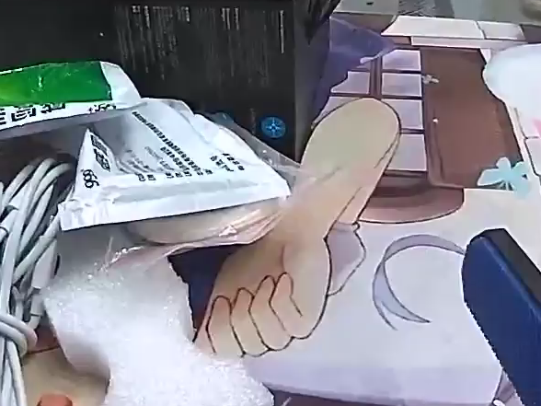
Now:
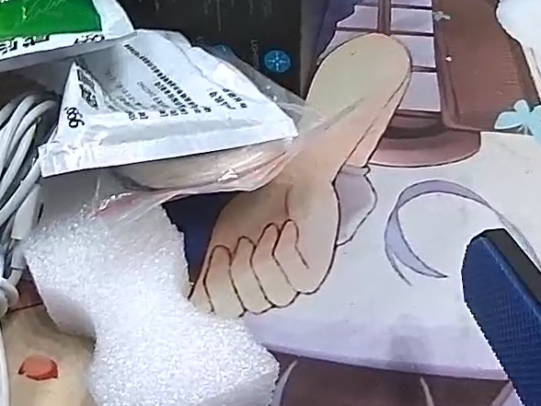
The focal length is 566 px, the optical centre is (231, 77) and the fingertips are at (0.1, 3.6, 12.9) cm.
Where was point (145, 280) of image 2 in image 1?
[154, 325]
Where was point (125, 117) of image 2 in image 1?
[135, 179]
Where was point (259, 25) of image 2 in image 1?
[257, 94]
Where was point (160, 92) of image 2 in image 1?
[166, 156]
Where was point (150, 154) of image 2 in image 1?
[158, 211]
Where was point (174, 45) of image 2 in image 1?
[178, 113]
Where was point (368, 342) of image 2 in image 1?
[356, 380]
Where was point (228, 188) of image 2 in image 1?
[228, 242]
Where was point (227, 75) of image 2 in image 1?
[227, 141]
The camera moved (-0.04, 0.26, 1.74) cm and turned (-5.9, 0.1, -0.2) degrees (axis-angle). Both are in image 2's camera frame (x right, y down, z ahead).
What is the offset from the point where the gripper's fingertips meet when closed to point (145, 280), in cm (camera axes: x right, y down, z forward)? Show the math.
In image 1: (154, 325)
Lens distortion: too large to triangulate
Depth ~ 12.6 cm
Right of the camera ~ -2.0 cm
Down from the camera ~ 4.8 cm
Offset = (right, down, depth) - fingertips = (-2.0, 4.8, 12.6) - (0.1, 3.6, 12.9) = (-2.1, 1.2, -0.3) cm
Between the fingers? maybe
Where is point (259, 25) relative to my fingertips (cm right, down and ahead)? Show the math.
In image 1: (257, 94)
Lens distortion: small
Without the rotation = (257, 94) rotated by (5.9, -0.1, 0.2) degrees = (256, 36)
Disparity in y = 36 - 25 = 11 px
Pixels from centre = 36 - 77 = -41 px
Depth = (focal length * move down - pixels from centre * move ahead) / disparity = (566 * 0.26 - (-41) * 1.74) / 11 = (147.16 - (-71.34)) / 11 = 218.5 / 11 = 19.9 cm
Right of the camera = (x - centre x) * depth / focal length = (259 - 231) * 19.9 / 566 = 1.0 cm
Down from the camera = (y - centre y) * depth / focal length = (25 - 77) * 19.9 / 566 = -1.8 cm
Offset = (right, down, depth) - fingertips = (1.0, -1.8, 19.9) - (0.1, 3.6, 12.9) = (0.9, -5.4, 7.0) cm
Between the fingers? no
